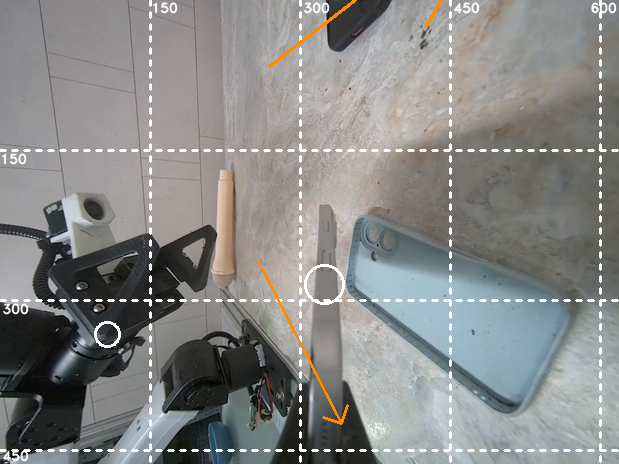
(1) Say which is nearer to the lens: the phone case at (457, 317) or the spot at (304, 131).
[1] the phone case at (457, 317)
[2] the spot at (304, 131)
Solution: 1
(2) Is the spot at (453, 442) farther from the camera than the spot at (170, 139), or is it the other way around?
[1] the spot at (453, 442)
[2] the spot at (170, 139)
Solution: 2
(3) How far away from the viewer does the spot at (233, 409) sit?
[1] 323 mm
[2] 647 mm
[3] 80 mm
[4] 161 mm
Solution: 2
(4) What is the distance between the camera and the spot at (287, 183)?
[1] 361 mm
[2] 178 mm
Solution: 1
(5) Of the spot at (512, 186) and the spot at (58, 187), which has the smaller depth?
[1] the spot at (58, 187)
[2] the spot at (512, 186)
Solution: 2
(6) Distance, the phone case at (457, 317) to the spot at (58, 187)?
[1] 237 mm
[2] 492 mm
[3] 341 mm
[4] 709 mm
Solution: 4
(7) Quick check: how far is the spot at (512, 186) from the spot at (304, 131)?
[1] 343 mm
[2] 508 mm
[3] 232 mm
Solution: 3
